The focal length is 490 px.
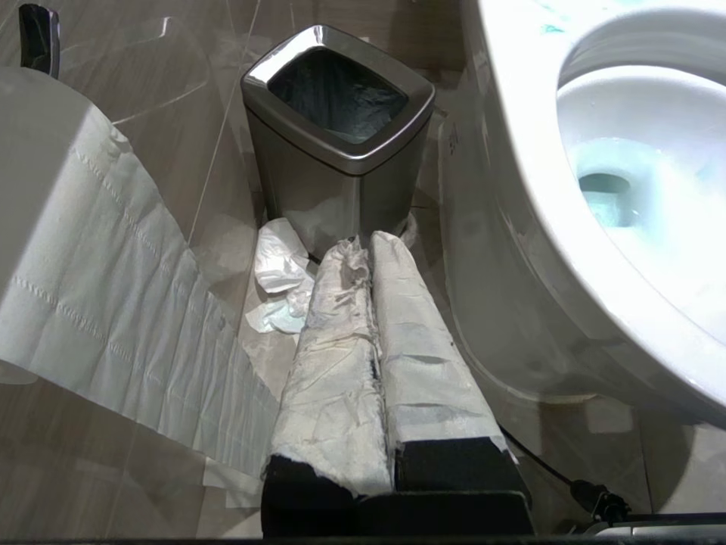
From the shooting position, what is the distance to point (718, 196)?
0.599 metres

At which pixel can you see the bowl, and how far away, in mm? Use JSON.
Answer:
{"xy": [513, 190], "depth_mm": 444}

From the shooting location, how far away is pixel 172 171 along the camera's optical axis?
489mm

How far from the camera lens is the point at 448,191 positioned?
3.038 feet

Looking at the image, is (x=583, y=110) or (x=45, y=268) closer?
(x=45, y=268)

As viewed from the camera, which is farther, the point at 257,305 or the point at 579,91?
the point at 257,305

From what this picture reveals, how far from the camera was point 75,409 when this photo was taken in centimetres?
34.8

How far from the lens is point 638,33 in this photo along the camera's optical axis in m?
0.560

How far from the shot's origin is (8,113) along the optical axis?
0.550ft

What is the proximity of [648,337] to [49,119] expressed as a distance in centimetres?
38.4

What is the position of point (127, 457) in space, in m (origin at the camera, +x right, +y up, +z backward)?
(-0.217, -0.171, -0.437)

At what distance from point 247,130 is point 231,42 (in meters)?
0.140

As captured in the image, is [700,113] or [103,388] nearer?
[103,388]

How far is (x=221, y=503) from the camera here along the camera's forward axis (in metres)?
0.668

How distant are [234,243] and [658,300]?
54.4 cm

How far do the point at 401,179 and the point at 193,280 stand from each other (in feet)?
1.521

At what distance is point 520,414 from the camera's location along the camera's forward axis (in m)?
0.818

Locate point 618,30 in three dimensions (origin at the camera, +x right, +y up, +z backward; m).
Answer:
(0.267, 0.255, -0.549)
